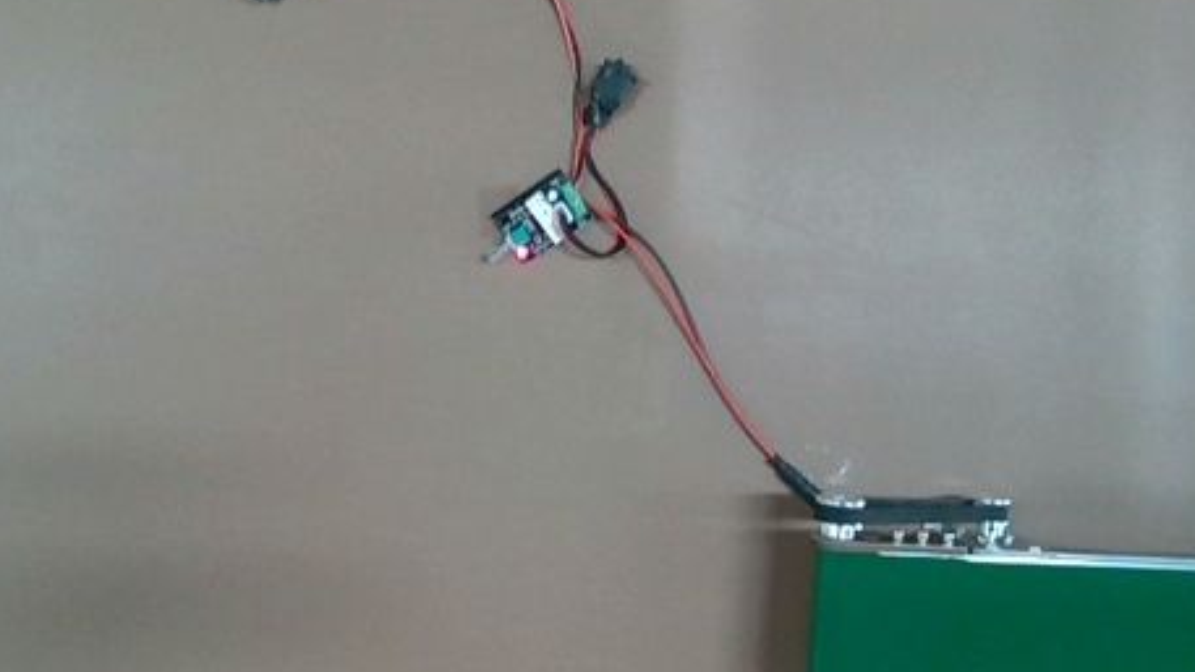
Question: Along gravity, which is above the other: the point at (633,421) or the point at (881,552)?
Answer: The point at (881,552)

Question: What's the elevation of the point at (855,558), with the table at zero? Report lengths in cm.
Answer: 6.8 centimeters

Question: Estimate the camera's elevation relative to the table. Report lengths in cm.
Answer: 60.5 centimeters

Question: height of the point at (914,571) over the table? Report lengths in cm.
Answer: 6.9 centimeters

